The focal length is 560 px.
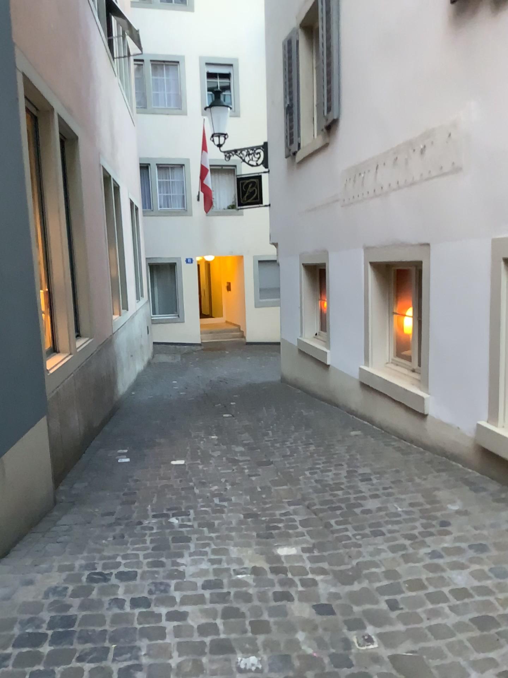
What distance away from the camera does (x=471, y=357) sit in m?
3.74

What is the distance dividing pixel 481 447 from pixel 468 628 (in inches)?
69.5

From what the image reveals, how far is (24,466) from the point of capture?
2.93 meters

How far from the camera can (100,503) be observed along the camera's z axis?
3418 millimetres

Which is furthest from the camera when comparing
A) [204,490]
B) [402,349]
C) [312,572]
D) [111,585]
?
[402,349]

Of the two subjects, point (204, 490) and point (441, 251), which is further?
point (441, 251)

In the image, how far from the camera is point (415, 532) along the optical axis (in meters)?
2.85

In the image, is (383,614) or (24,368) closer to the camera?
(383,614)

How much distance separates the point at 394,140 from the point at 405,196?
0.46 meters

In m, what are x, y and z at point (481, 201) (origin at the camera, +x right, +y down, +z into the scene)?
(1.43, -0.81, 3.50)

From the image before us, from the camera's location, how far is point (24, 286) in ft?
10.3

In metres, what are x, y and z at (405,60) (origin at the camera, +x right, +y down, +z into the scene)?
(1.18, -2.10, 4.36)

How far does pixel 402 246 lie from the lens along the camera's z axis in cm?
472

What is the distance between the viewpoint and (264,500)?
3457 millimetres

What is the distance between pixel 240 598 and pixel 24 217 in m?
2.32

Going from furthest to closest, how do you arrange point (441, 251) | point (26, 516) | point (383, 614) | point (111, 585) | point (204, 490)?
point (441, 251) > point (204, 490) > point (26, 516) > point (111, 585) > point (383, 614)

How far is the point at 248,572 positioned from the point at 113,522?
3.13ft

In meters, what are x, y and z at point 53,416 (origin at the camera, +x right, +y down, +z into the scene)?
(-1.39, 0.59, 3.91)

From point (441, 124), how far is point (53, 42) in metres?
3.36

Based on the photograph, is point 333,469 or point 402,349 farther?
point 402,349

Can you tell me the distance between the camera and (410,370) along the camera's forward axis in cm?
471

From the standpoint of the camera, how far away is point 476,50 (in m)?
3.43

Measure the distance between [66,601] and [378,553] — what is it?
141 cm
